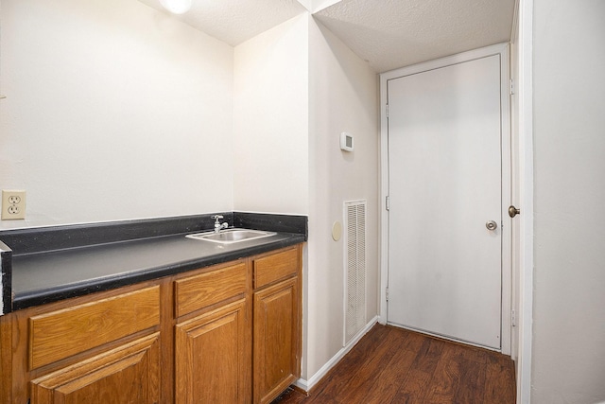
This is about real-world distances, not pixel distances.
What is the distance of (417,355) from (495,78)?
2.09 metres

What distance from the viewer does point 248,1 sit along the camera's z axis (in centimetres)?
157

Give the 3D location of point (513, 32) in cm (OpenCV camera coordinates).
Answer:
(134, -107, 180)

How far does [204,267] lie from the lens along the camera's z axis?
3.84 feet

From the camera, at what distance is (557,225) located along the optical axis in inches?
40.5

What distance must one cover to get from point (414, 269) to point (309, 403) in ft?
4.40

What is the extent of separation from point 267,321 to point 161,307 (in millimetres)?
589

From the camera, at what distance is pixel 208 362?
1190mm

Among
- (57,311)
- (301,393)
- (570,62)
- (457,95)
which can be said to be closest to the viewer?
(57,311)

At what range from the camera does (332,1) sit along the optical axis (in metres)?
1.63

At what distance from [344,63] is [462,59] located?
36.9 inches

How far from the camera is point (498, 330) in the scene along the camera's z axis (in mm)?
2057

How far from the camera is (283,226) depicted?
1.79 metres

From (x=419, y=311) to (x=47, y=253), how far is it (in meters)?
2.47

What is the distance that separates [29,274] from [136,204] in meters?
0.68

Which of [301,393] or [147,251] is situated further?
[301,393]

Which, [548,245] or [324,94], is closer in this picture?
[548,245]

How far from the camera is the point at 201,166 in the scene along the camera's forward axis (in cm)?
187

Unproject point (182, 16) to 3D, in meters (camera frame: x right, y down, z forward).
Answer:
(-0.70, -1.09, 1.67)

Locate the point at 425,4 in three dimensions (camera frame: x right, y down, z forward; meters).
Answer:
(0.70, -1.13, 1.62)

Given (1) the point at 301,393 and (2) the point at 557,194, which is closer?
(2) the point at 557,194

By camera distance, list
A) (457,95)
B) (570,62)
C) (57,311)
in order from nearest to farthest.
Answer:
(57,311) < (570,62) < (457,95)

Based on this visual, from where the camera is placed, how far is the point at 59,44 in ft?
4.17
